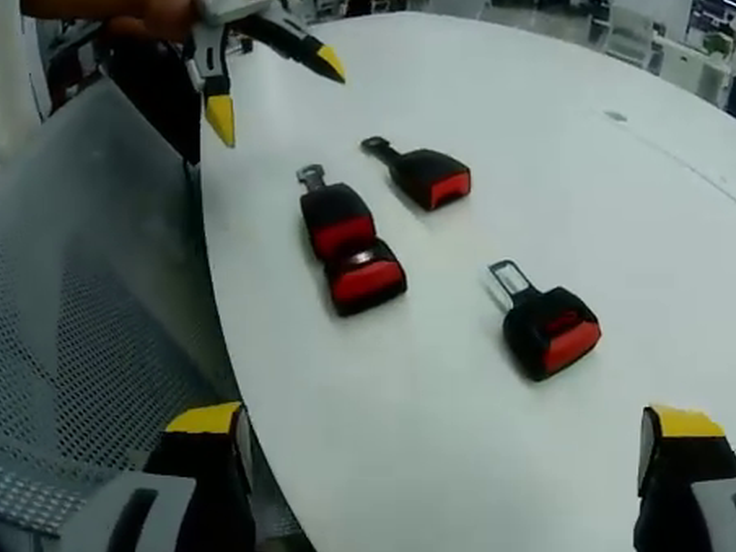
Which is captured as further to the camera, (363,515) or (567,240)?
(567,240)

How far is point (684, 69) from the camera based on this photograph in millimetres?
1482

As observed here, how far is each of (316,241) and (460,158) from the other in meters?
0.208

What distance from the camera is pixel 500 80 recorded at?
0.530m

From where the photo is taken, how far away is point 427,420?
7.25 inches

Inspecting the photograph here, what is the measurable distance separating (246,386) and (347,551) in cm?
12.1

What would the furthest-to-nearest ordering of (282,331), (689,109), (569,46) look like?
(569,46) → (689,109) → (282,331)

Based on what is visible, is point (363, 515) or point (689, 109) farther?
point (689, 109)

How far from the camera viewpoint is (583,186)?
1.047 feet

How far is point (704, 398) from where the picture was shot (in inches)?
5.76

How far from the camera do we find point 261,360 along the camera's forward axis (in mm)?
225

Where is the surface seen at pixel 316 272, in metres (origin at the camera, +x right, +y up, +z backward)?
(-0.041, 0.003, -0.273)

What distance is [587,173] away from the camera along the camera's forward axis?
0.335 m

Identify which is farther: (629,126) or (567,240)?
(629,126)

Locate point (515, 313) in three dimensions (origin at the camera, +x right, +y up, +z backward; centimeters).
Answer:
(9.2, -2.4, -20.3)

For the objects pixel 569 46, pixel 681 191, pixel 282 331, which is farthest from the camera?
pixel 569 46

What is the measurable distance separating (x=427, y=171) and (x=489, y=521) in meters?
0.275

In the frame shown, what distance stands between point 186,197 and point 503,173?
1.243 ft

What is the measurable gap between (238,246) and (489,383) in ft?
0.799

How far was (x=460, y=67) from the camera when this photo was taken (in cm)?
58.5

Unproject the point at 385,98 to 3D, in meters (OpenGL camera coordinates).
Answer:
(0.018, 0.284, -0.504)

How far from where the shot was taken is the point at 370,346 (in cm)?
22.3

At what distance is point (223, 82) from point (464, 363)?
1.035 feet
